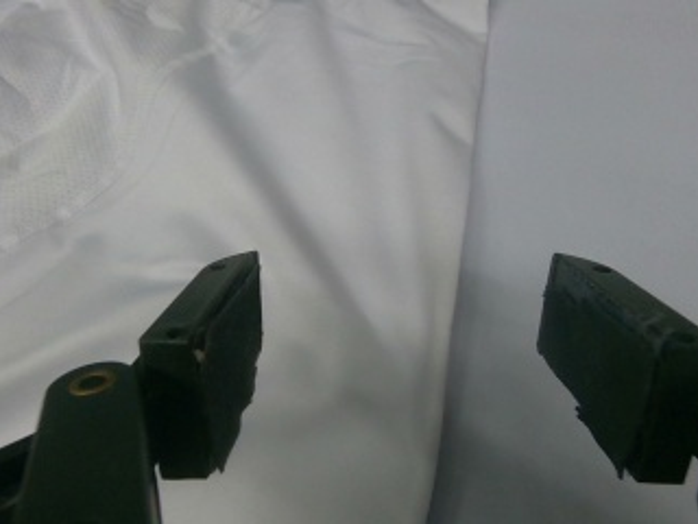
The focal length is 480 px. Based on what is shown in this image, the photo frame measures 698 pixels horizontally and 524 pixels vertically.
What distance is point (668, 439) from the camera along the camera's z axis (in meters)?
0.07

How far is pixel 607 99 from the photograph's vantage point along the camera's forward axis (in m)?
0.18

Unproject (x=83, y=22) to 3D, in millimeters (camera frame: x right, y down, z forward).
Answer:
(-134, -121, 240)

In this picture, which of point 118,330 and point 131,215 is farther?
point 131,215

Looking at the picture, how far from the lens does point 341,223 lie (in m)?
0.17

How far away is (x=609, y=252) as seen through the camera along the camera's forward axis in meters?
0.15

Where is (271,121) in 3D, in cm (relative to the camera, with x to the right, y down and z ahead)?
(-3.1, -5.7, 19.3)

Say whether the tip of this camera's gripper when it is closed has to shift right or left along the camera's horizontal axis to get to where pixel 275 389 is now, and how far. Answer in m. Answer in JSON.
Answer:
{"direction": "left", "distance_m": 0.032}

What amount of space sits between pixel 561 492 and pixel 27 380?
158 millimetres

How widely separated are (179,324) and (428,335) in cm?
8.8

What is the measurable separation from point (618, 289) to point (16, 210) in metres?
0.20

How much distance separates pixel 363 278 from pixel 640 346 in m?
0.09

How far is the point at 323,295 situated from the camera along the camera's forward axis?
0.15 m

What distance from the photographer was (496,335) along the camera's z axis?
140mm

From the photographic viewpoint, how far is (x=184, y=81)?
0.21 m

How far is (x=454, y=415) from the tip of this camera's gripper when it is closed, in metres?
0.04

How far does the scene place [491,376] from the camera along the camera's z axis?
0.14 metres

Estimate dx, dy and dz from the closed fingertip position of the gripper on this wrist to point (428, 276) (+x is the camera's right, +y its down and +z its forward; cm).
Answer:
(1.5, -0.2, 4.0)

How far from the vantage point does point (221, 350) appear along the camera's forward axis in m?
0.08

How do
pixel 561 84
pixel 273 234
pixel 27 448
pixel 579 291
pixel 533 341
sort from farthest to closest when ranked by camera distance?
pixel 561 84, pixel 273 234, pixel 533 341, pixel 579 291, pixel 27 448

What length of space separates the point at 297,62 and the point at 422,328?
134 millimetres

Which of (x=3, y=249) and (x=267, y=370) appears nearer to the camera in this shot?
(x=267, y=370)

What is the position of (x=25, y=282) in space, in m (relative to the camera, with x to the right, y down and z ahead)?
(-0.113, 0.007, 0.166)

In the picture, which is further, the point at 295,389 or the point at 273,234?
the point at 273,234

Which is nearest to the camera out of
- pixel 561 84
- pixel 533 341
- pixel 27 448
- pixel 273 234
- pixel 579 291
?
pixel 27 448

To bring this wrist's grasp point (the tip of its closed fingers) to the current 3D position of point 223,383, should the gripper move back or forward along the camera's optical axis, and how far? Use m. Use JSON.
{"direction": "back", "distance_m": 0.036}

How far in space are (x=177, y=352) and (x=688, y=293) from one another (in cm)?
14.6
